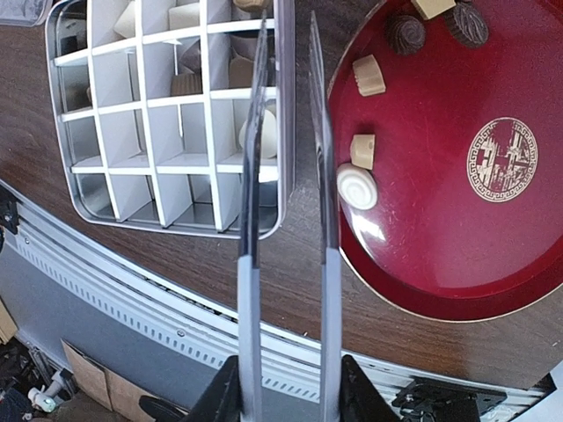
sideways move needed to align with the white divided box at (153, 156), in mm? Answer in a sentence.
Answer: To line the gripper up with the white divided box at (153, 156), it needs to move 90 mm to the left.
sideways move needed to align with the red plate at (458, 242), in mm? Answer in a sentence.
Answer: To line the gripper up with the red plate at (458, 242), it needs to move 148 mm to the right.
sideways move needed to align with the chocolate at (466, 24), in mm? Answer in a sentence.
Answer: To line the gripper up with the chocolate at (466, 24), it needs to move 117 mm to the right.
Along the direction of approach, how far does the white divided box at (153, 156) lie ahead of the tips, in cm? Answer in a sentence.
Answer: Looking down the gripper's axis, the fingertips are behind the white divided box at (153, 156) by 12.0 cm.
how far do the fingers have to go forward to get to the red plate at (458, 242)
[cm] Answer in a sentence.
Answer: In the pointing direction, the distance still to close between the jaws and the red plate at (458, 242) is 13.6 cm.
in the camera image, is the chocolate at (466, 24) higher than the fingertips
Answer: Yes.
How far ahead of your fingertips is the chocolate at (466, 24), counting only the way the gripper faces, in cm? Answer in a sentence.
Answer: Depth-wise, along the approach, the chocolate at (466, 24) lies in front of the fingers by 11.9 cm.
